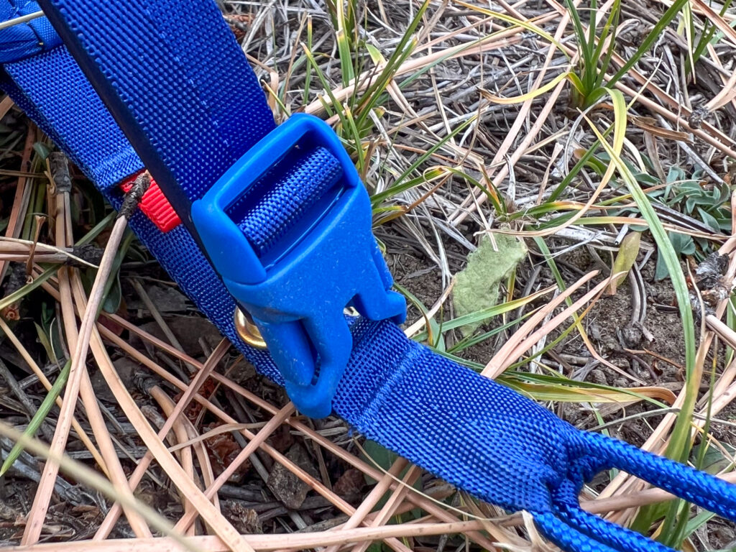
The side-release buckle at (302, 262) has a width of 1.2 inches.
The longest measurement of the side-release buckle at (302, 262) is around 2.3 inches.
Tip to tip, the green plant leaf at (485, 275) measures about 1.0 inches.
